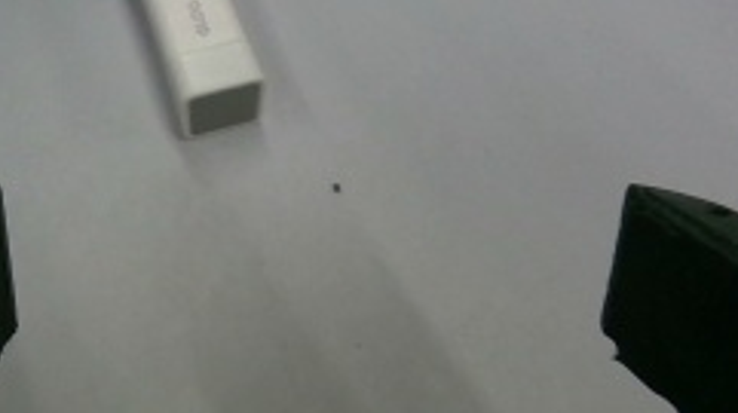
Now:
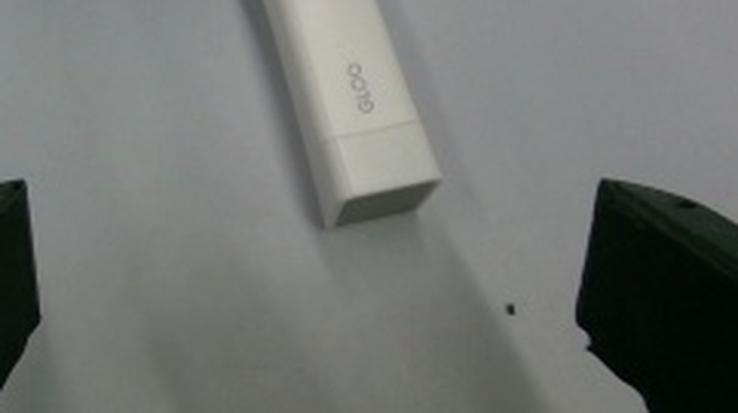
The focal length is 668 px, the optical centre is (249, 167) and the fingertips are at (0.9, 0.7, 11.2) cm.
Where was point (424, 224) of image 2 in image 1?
[266, 130]
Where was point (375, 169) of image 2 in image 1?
[210, 75]
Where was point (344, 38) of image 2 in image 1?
out of view
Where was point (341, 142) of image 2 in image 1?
[183, 57]
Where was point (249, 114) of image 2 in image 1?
[122, 59]
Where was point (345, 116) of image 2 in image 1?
[186, 39]
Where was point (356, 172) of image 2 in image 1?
[195, 78]
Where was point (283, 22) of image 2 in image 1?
out of view
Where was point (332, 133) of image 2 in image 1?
[176, 52]
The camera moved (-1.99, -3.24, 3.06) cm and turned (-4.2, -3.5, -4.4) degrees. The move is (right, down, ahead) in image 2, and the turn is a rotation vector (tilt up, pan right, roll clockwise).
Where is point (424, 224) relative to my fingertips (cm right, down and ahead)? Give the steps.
Match in image 1: (266, 130)
Lens distortion: small
Corrected for the turn = (266, 130) rotated by (4.2, 3.5, 4.4) degrees = (312, 83)
Parallax in y = 83 - 224 = -141 px
Pixels from centre = 83 - 167 = -84 px
Depth = (focal length * move down - pixels from centre * move ahead) / parallax = (668 * (-3.24) - (-84) * 3.06) / (-141) = (-2164.32 - (-257.04)) / (-141) = -1907.28 / (-141) = 13.5 cm
Right of the camera = (x - centre x) * depth / focal length = (424 - 249) * 13.5 / 668 = 3.5 cm
Down from the camera = (y - centre y) * depth / focal length = (224 - 167) * 13.5 / 668 = 1.2 cm
From the fingertips = (right, down, depth) - fingertips = (3.5, 1.2, 13.5) - (0.9, 0.7, 11.2) = (2.6, 0.5, 2.3) cm
Between the fingers? no
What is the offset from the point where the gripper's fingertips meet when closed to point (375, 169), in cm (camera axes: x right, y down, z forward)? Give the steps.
Match in image 1: (210, 75)
Lens distortion: small
Corrected for the turn = (210, 75) rotated by (4.2, 3.5, 4.4) degrees = (260, 24)
Parallax in y = 24 - 169 = -145 px
Pixels from centre = 24 - 167 = -143 px
Depth = (focal length * move down - pixels from centre * move ahead) / parallax = (668 * (-3.24) - (-143) * 3.06) / (-145) = (-2164.32 - (-437.58)) / (-145) = -1726.74 / (-145) = 11.9 cm
Right of the camera = (x - centre x) * depth / focal length = (375 - 249) * 11.9 / 668 = 2.2 cm
Down from the camera = (y - centre y) * depth / focal length = (169 - 167) * 11.9 / 668 = 0.0 cm
From the fingertips = (right, down, depth) - fingertips = (2.2, 0.0, 11.9) - (0.9, 0.7, 11.2) = (1.3, -0.7, 0.7) cm
Between the fingers? maybe
